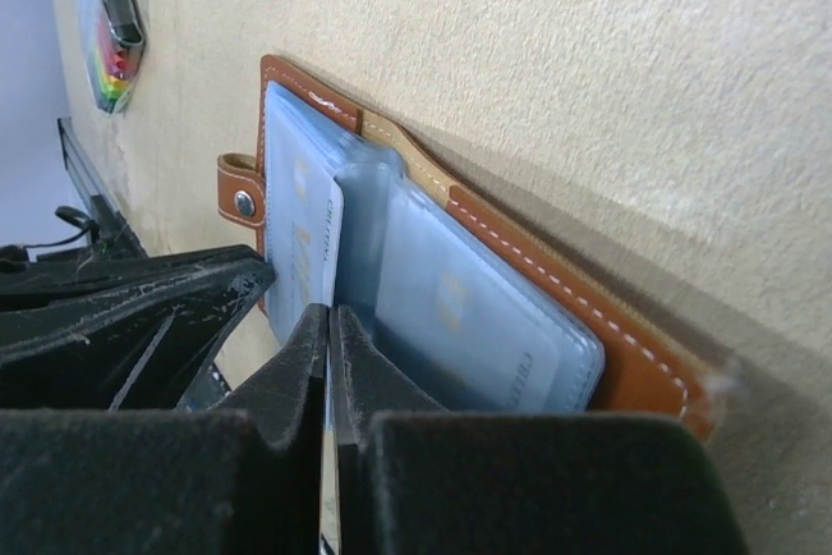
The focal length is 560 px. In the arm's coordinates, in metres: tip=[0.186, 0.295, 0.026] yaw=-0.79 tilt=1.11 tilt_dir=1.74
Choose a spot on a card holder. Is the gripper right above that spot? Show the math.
Card holder: at (653, 376)
Going straight down, the gripper lands at: (382, 299)
Gap right in the picture ≈ 0.079 m
Gap up in the picture ≈ 0.020 m (measured parallel to the ground, though from here the point appears below the landing spot)
Picture right, in the arm's axes = (cos(yaw), sin(yaw)) = (cos(-0.79), sin(-0.79)) = (0.704, -0.710)
Picture up, in the arm's axes = (-sin(yaw), cos(yaw)) = (0.710, 0.704)
Move = gap right × picture right + gap up × picture up = 0.079 × (0.704, -0.710) + 0.020 × (0.710, 0.704) = (0.070, -0.042) m
Target = tip + move = (0.186, 0.295) + (0.070, -0.042) = (0.256, 0.253) m
Distance to move = √(0.070² + (-0.042)²) = 0.082 m
Lined up (within 0.02 m)? 0.082 ≥ 0.02, so no
